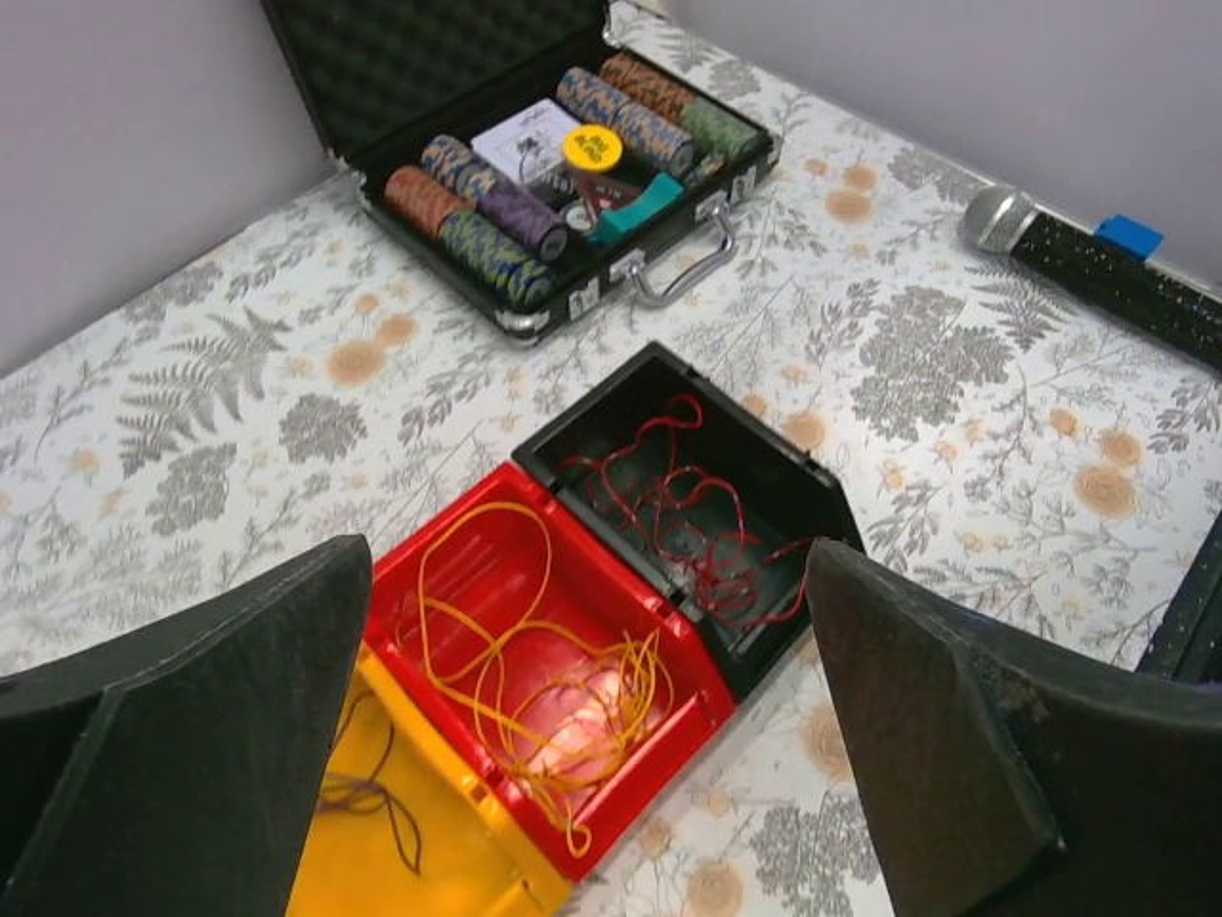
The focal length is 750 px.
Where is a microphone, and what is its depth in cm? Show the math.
Position in the image: (1089, 266)
Opposite edges: (1087, 301), (1115, 245)
Size in the image = √((1115 − 1087)² + (301 − 245)²) = 63 px
Actual size ≈ 4.5 cm
Depth = focal length × actual size / size in the image = 750 × 4.5 / 63 = 53.6 cm
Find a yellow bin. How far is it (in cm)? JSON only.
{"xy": [451, 831], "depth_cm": 39.2}
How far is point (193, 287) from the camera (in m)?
0.589
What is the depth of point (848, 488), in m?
0.500
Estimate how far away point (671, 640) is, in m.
0.377
